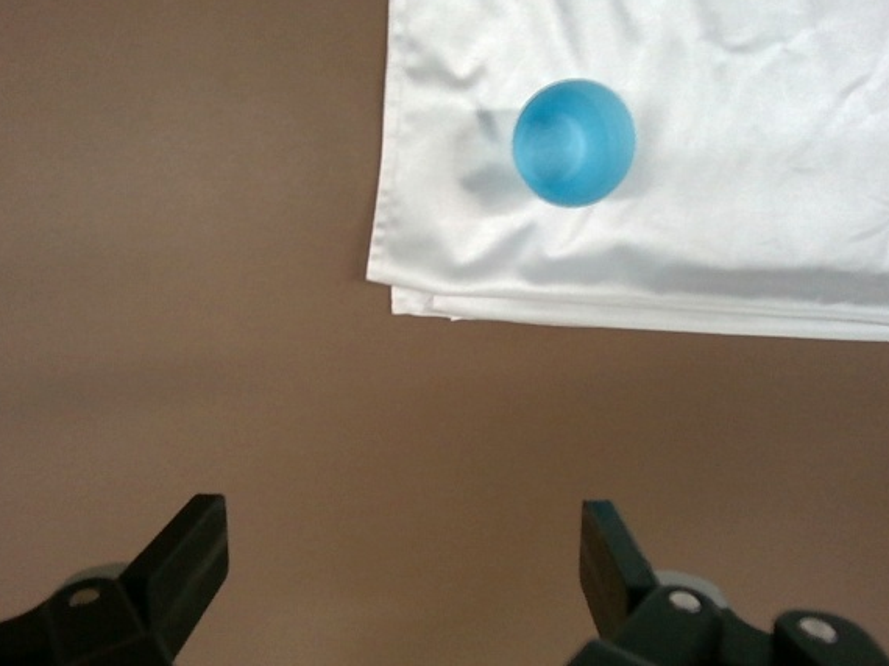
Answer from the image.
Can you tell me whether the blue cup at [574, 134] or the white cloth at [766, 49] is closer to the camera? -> blue cup
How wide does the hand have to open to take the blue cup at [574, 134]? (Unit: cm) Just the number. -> 7.4
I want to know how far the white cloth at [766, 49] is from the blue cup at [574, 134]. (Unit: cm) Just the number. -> 18.6
